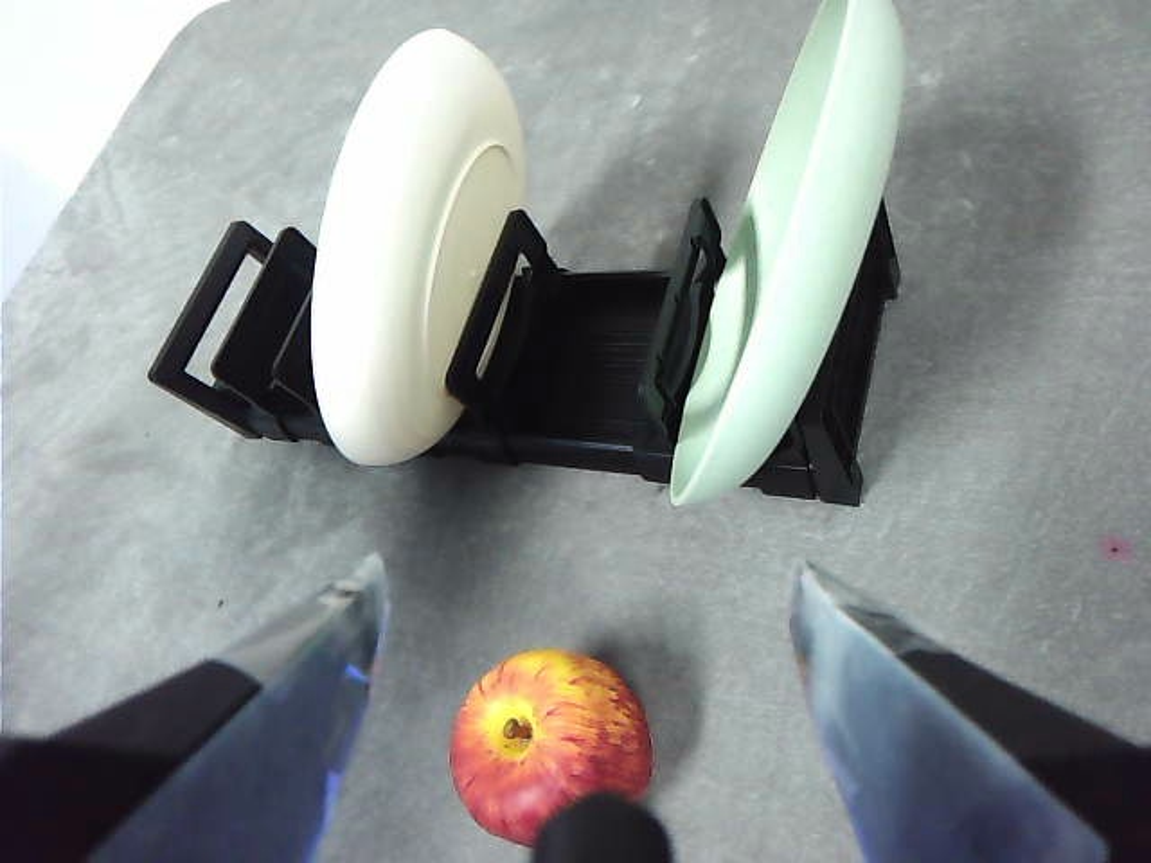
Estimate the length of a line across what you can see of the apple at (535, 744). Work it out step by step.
True span ≈ 7.5 cm
Edge pixels: (453, 781), (639, 699)
Apparent span = √((639 − 453)² + (781 − 699)²) = 203 px
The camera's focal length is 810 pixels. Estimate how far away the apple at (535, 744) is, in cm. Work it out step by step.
Depth = focal length × true span ÷ apparent span = 810 × 7.5 ÷ 203 = 29.9 cm
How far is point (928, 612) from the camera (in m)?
0.314
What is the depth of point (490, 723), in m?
0.303
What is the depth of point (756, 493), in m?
0.368
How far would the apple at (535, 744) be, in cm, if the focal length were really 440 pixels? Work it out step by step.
Depth = focal length × true span ÷ apparent span = 440 × 7.5 ÷ 203 = 16.3 cm
